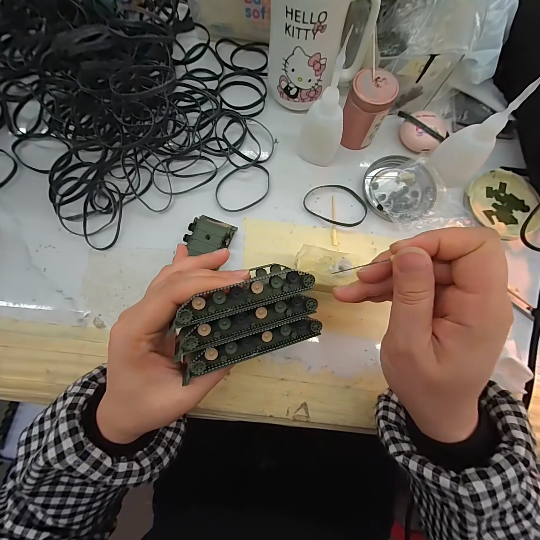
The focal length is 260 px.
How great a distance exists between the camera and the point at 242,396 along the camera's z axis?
0.789 ft

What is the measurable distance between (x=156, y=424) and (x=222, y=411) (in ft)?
0.27

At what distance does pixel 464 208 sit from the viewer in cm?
28.1

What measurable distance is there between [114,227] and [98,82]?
182mm

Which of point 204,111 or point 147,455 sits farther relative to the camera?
point 204,111

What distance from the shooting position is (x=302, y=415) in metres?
0.24

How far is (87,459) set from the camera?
16.6cm

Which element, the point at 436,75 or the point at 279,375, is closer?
the point at 279,375

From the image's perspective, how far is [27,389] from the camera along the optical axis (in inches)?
9.44

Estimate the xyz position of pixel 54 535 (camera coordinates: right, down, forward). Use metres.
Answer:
(-0.180, 0.221, 0.213)

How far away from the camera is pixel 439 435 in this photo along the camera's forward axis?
16.0cm

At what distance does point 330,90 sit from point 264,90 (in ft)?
0.42

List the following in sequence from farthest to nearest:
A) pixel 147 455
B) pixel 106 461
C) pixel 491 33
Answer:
1. pixel 491 33
2. pixel 147 455
3. pixel 106 461

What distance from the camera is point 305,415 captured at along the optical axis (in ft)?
0.78

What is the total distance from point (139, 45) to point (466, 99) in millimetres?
393

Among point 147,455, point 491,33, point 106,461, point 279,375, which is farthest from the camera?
point 491,33

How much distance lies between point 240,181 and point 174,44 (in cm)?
21.9

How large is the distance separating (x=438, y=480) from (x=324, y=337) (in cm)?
12.7

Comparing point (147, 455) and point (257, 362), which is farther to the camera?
point (257, 362)

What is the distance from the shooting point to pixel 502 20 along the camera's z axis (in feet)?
0.89

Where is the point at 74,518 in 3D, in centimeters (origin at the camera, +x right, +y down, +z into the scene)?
(-15.6, 19.8, 20.3)

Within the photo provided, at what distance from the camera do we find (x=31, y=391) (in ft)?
0.79

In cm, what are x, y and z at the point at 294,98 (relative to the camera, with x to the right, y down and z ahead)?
(2.7, -19.6, 29.9)
